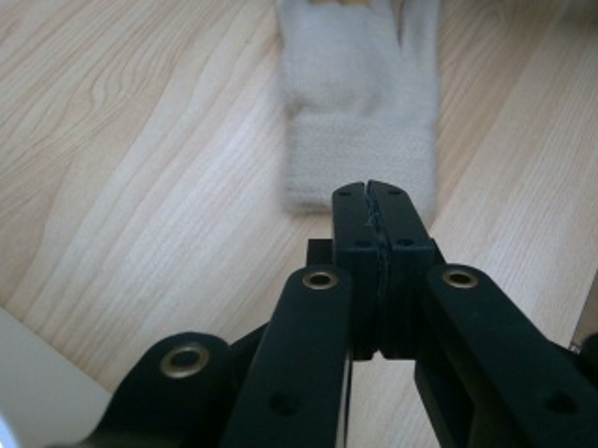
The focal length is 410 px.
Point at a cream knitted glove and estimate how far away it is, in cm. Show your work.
Position in the image: (361, 79)
Edge pixels: (288, 110), (438, 110)
Size in the image = 438 − 288 = 150 px
True size ≈ 8.7 cm
Distance from the camera = focal length × true size ÷ size in the image = 410 × 8.7 ÷ 150 = 23.8 cm
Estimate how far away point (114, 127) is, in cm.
21.9
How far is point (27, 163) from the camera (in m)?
0.21
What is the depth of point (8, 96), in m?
0.22
